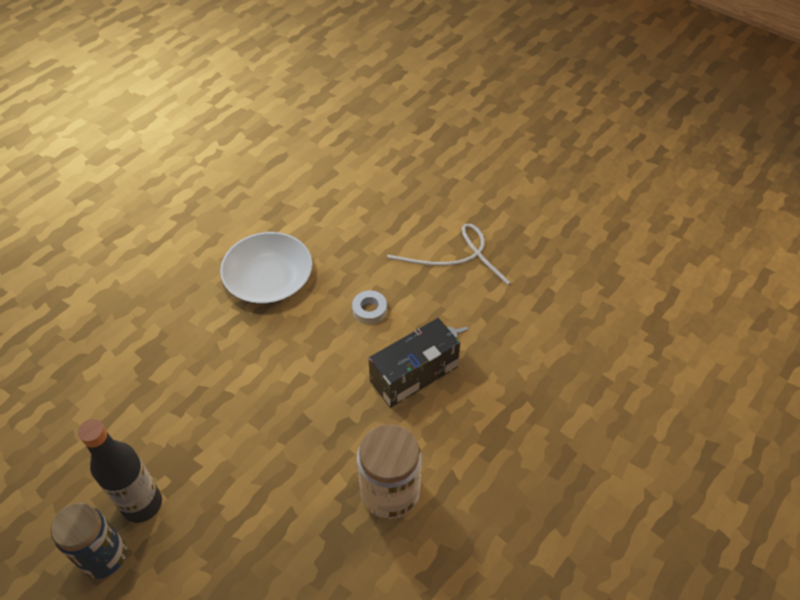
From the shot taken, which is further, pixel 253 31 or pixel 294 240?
pixel 253 31

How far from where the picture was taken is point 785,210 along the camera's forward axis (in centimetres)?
147.1

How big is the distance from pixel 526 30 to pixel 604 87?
0.851 feet

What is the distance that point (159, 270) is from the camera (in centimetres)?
138.5

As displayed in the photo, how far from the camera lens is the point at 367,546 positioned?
1086 mm

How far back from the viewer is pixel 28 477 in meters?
1.149

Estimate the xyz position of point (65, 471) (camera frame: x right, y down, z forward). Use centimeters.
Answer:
(-50.1, 25.7, 115.4)

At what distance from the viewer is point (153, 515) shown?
1110 mm

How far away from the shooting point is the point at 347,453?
3.843ft

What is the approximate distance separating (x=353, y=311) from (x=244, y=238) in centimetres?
25.0

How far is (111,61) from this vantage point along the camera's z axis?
5.738ft

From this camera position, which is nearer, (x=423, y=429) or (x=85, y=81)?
(x=423, y=429)

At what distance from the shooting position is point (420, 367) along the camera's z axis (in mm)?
1179

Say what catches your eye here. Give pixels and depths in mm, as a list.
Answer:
- jar (389, 471): 1008 mm

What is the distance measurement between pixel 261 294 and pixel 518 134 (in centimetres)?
64.4

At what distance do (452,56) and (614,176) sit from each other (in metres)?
0.494

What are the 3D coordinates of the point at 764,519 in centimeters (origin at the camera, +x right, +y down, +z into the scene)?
(52.5, 31.6, 110.9)

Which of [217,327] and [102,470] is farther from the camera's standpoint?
[217,327]
